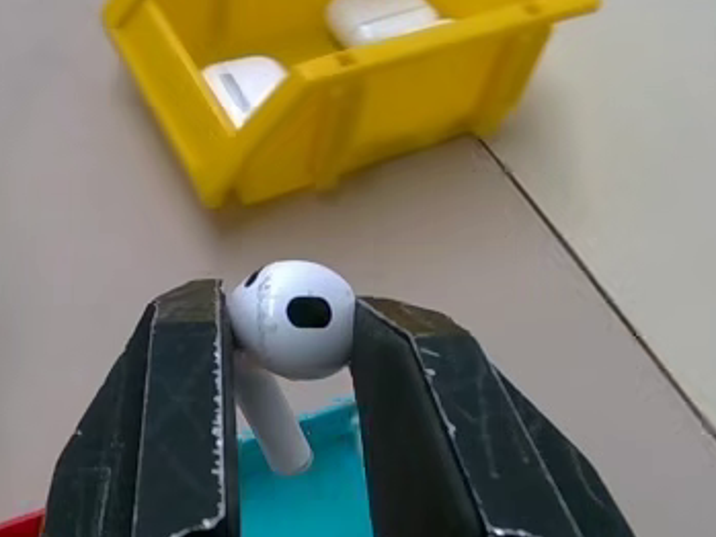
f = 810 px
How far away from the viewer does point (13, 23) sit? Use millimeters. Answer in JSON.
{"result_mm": 372}
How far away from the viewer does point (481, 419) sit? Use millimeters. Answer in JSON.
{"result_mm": 70}
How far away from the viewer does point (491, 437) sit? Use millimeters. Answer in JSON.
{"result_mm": 69}
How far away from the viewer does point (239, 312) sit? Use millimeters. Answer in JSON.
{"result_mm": 99}
